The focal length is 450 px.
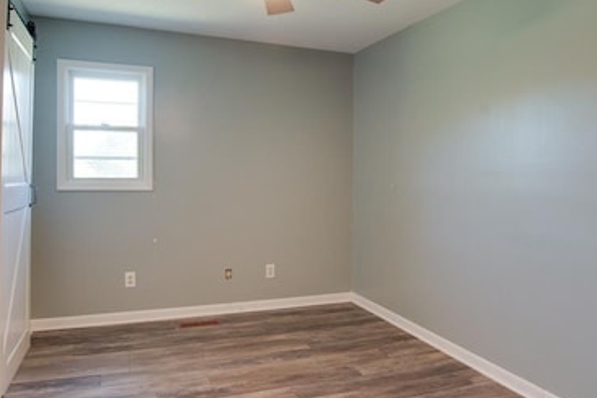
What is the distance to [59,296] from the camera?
3803mm

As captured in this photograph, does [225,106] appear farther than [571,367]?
Yes

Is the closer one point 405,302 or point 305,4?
point 305,4

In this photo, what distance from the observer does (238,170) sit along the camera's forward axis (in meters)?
4.29

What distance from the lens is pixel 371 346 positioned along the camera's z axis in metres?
3.48

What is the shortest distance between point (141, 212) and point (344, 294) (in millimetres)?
2164

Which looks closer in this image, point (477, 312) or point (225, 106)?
point (477, 312)

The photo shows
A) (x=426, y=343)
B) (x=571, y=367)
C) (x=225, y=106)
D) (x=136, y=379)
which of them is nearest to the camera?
(x=571, y=367)

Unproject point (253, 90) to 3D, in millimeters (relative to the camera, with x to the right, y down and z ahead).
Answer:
(-423, -1038, 4285)

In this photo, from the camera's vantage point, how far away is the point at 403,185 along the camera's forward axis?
3874 mm

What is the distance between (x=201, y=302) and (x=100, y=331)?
33.6 inches

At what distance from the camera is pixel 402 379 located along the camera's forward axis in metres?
2.94

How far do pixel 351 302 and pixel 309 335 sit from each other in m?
1.03

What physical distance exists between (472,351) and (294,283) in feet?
6.14

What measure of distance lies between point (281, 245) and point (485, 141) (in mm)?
2203

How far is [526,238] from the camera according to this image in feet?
8.90

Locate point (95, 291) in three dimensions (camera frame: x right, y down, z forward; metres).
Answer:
(-1.70, 0.77, 3.88)

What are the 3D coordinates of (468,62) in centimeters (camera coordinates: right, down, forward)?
(120, -96, 310)

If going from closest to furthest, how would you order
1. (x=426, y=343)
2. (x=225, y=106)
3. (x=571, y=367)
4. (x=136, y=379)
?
1. (x=571, y=367)
2. (x=136, y=379)
3. (x=426, y=343)
4. (x=225, y=106)

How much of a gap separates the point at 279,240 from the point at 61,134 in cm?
212

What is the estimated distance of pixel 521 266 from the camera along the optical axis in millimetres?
2751

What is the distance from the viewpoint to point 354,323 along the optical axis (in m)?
4.01

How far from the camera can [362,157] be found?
451 cm
